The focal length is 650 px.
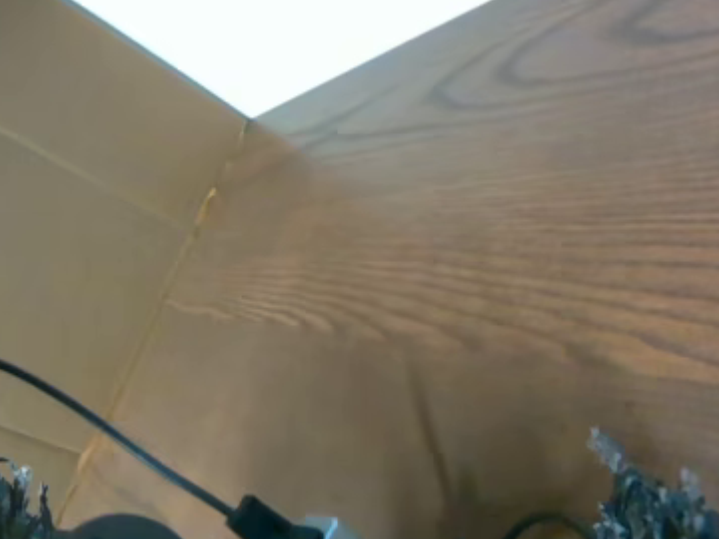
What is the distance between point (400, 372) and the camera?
48.1 centimetres

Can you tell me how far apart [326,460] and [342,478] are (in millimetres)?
28

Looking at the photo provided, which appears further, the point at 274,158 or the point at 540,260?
the point at 274,158

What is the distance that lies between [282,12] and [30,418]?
0.662 metres

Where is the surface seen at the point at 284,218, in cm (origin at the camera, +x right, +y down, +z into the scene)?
(-9.2, -6.1, 78.7)

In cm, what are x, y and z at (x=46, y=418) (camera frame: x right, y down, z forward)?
(-46.1, 21.9, 90.8)

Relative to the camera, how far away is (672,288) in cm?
34.9

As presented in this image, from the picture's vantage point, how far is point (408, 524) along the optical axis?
1.328 feet

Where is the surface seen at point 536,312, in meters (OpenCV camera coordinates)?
(0.108, 0.027, 0.410)

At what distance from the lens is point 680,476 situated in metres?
0.299

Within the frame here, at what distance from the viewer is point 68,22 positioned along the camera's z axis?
0.932 meters

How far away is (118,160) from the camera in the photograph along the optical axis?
971 mm

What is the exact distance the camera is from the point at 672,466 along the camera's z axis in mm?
305

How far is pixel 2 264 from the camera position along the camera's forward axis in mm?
876

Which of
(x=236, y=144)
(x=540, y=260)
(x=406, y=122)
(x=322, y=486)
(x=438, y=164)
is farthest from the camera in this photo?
(x=236, y=144)

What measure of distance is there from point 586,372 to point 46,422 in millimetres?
817

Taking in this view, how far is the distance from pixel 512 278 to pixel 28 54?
0.800 meters

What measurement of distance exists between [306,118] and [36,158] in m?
0.396

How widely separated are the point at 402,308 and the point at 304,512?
17.5cm

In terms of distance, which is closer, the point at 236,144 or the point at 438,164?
the point at 438,164

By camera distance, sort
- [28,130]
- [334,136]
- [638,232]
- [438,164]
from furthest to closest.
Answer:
[28,130], [334,136], [438,164], [638,232]

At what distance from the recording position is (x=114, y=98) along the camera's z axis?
0.968 meters

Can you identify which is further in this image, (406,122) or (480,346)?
(406,122)
